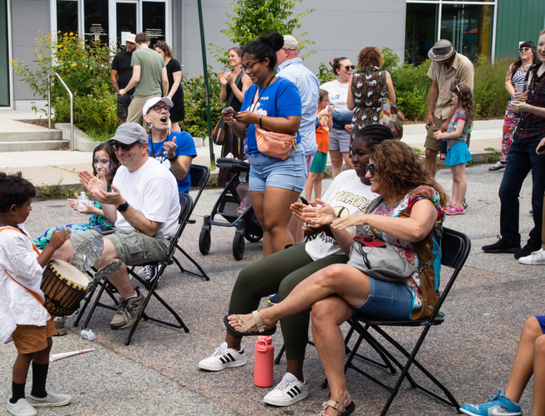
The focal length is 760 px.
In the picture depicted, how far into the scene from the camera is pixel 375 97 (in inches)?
366

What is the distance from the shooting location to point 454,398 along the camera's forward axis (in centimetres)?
400

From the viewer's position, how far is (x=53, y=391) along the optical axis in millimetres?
4068

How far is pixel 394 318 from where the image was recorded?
3.76 m

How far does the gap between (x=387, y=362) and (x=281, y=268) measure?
2.60 feet

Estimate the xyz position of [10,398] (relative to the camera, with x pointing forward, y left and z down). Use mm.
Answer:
(3834, 1310, 952)

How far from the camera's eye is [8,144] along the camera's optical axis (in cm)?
1361

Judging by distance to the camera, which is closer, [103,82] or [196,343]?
[196,343]

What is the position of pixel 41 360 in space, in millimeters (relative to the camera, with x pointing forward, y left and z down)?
(3790, 1144, 756)

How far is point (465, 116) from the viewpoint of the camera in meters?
8.84

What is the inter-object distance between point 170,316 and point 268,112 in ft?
5.37

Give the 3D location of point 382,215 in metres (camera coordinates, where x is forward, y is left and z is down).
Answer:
(3.86, -0.56, 0.04)

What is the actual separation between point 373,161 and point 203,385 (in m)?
1.52

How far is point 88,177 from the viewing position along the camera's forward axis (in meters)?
4.54

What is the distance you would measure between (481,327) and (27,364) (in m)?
3.00

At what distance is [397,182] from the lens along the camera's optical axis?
3.90 metres

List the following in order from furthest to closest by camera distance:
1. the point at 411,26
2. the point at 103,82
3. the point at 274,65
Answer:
the point at 411,26 > the point at 103,82 > the point at 274,65

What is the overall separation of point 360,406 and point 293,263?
90 cm

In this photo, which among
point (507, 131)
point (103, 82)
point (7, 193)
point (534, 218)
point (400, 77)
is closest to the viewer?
point (7, 193)

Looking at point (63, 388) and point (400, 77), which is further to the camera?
point (400, 77)

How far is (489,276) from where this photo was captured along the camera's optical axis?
6484 millimetres

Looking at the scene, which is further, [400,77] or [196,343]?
[400,77]

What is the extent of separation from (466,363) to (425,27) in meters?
20.0
